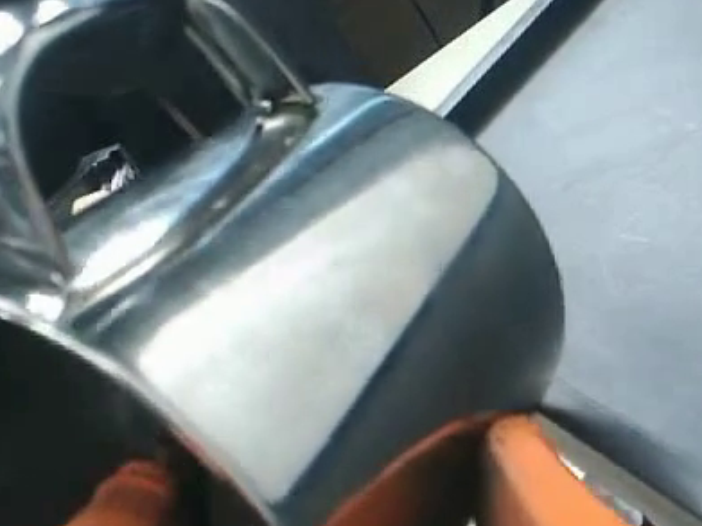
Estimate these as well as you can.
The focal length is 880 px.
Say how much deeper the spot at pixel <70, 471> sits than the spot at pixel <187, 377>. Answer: 4.7 cm
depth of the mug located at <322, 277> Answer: 10.2 cm
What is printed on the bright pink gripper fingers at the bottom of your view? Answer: The gripper fingers are orange rather than pink, and I can't see anything printed on them.
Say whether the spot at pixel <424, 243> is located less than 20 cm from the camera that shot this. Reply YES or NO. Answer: YES
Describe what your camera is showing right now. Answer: A shiny metal mug with a handle fills much of the view, tilted close to the camera. Orange gripper fingers are at the bottom, around the mug's lower edge. A flat grey surface lies to the right, and the background at the upper left is dark.
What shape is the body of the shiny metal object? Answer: Its body is a hollow cylinder.
